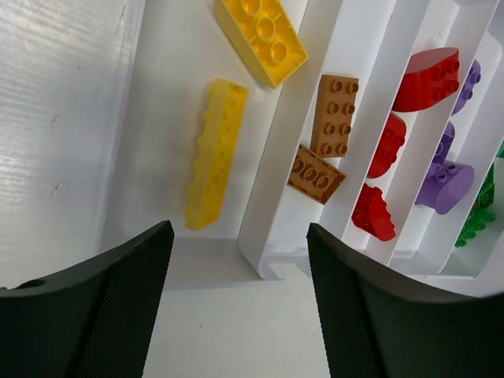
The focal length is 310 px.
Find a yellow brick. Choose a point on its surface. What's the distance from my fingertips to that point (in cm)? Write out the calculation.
Where the fingertips would meet: at (238, 227), depth ≈ 14.9 cm
Yellow brick: at (257, 27), depth ≈ 17.6 cm
Forward = object depth - fingertip depth = 17.6 - 14.9 = 2.7 cm
Right of the fingertips ≈ 1.0 cm
Down from the fingertips ≈ -11.2 cm
Total distance = sqrt(forward^2 + right^2 + down^2) = sqrt(2.7^2 + 1.0^2 + (-11.2)^2) = 11.6 cm
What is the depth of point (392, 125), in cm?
25.8
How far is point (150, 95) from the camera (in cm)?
18.2
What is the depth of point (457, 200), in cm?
32.6
